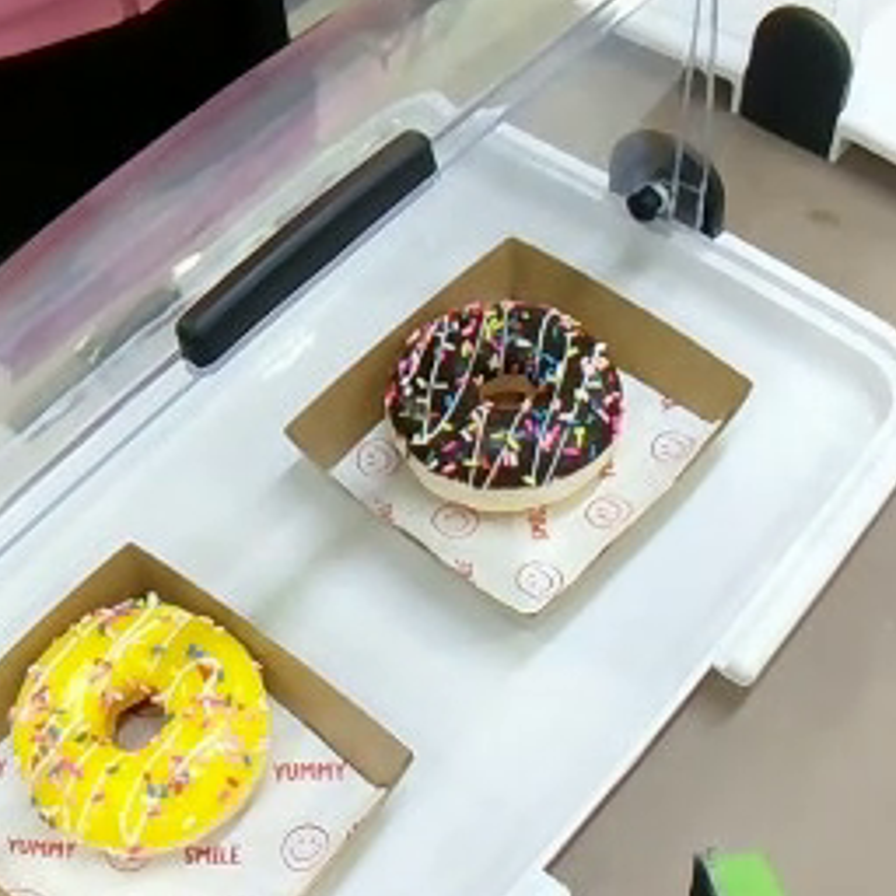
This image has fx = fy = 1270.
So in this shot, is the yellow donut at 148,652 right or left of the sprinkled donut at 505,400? Left
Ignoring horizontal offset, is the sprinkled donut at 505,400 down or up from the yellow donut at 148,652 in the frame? Up
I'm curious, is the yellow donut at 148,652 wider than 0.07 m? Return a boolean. True
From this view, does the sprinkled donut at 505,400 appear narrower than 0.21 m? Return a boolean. True
